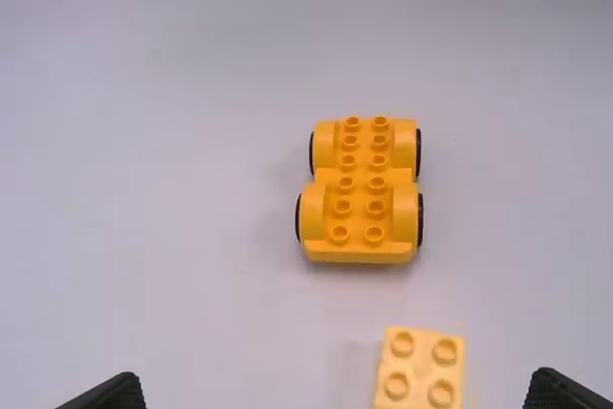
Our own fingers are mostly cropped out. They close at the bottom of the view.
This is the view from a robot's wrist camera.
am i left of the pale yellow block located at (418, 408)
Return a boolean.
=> true
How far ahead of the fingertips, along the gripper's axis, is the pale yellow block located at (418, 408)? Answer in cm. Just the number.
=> 2.9
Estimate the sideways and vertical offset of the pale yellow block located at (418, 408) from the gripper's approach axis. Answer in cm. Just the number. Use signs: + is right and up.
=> (2.9, -3.8)
